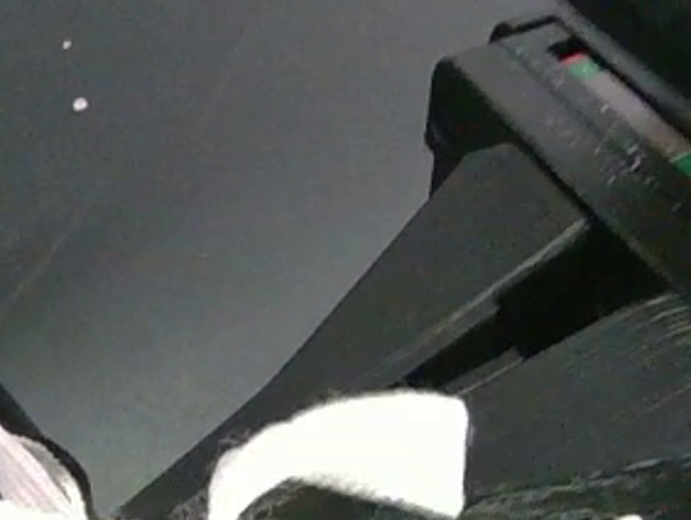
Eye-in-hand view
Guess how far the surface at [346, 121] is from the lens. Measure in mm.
333mm
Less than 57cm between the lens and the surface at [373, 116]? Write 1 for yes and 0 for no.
1
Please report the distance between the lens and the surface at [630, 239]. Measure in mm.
121mm
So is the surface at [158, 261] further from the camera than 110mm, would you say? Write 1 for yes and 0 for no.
1
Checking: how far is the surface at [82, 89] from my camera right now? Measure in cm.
25.0cm
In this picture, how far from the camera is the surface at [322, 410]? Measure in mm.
112mm
